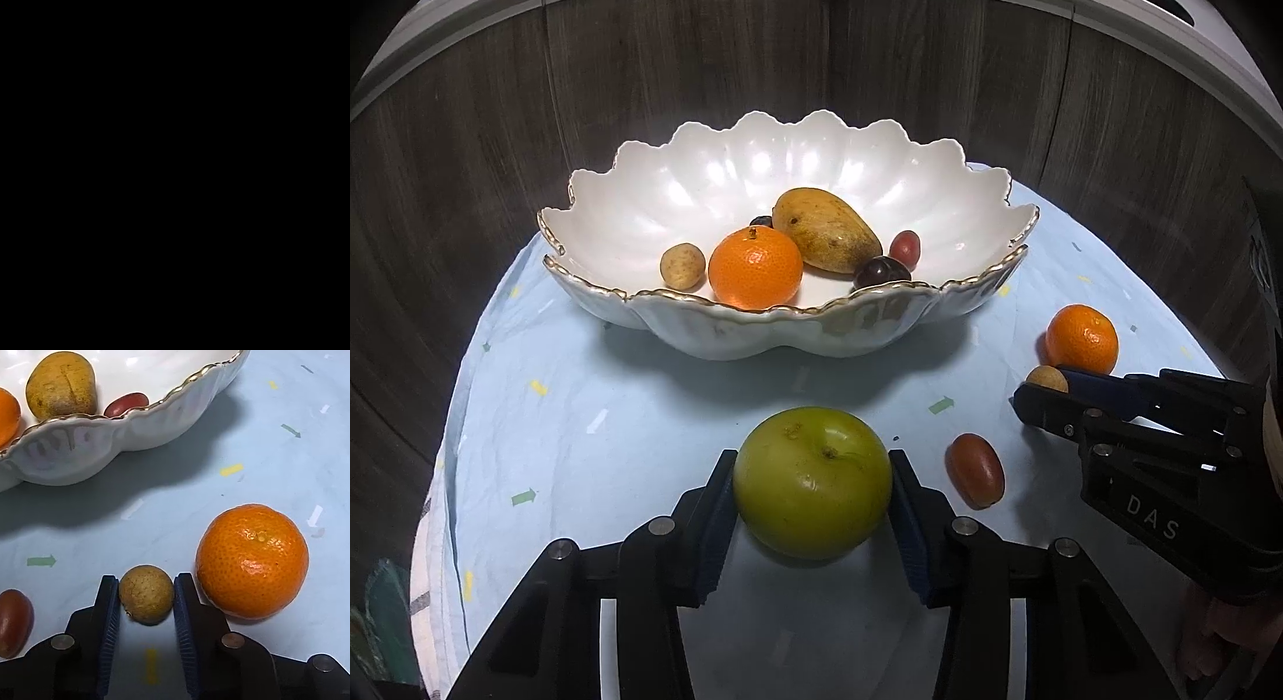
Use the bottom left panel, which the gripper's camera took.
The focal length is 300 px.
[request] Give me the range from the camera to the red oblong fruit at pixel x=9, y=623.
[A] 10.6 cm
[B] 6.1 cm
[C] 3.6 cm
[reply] A
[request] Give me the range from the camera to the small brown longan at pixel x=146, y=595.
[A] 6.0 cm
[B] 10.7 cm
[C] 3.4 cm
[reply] B
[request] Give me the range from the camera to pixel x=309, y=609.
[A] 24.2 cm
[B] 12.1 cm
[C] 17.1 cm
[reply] B
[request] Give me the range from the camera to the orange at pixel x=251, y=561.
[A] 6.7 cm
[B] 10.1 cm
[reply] B
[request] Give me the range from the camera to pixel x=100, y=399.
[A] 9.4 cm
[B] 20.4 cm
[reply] B
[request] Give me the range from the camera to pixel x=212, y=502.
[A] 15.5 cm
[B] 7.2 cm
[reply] A
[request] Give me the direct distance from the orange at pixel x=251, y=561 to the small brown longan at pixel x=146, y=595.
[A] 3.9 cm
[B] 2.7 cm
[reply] A
